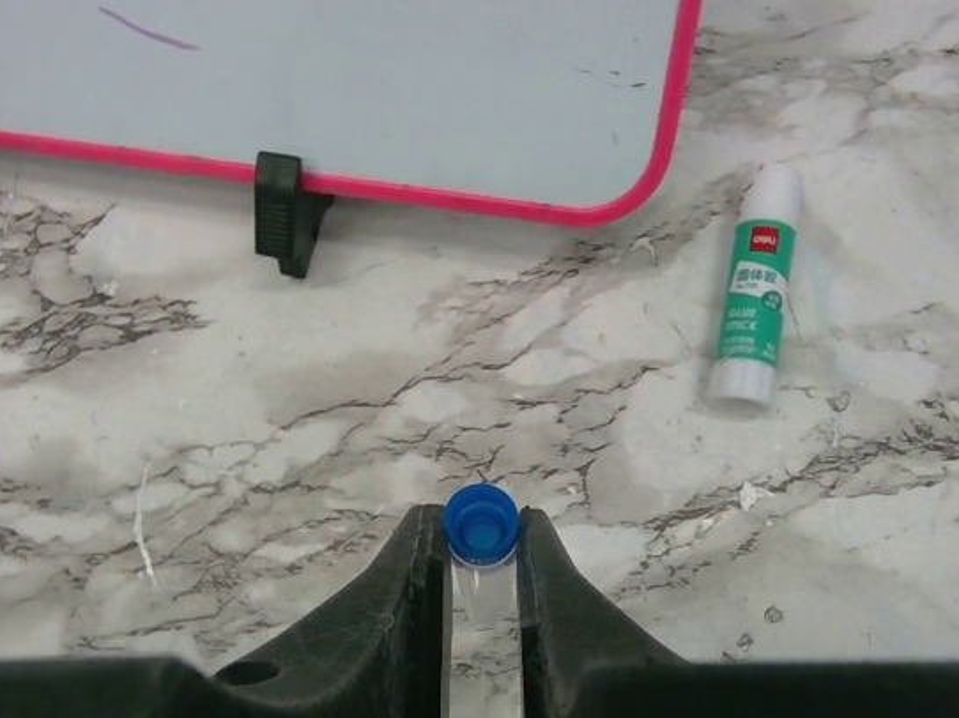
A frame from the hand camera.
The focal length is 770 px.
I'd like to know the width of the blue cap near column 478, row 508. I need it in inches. Looks like 0.5 inches.
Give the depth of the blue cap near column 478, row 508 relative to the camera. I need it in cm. Maybe 12.8 centimetres.
